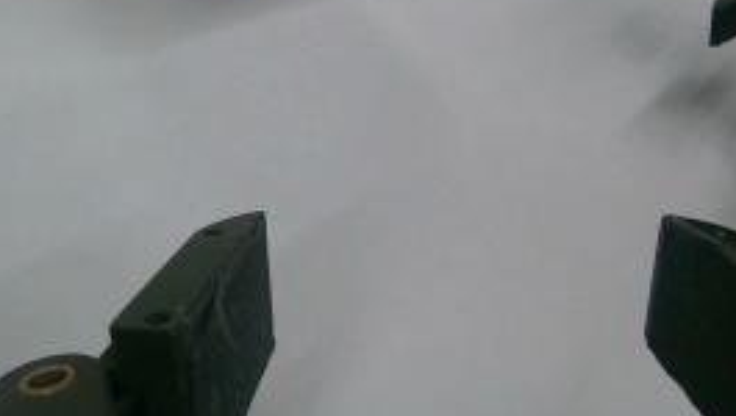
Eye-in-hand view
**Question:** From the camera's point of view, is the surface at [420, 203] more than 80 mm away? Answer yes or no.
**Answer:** Yes

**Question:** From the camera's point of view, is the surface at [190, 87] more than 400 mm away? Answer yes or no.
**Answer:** No

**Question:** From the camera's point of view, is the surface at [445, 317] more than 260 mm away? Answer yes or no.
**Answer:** No

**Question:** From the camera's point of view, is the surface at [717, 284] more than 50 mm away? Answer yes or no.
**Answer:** Yes

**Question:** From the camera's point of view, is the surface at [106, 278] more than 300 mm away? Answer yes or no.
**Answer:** No

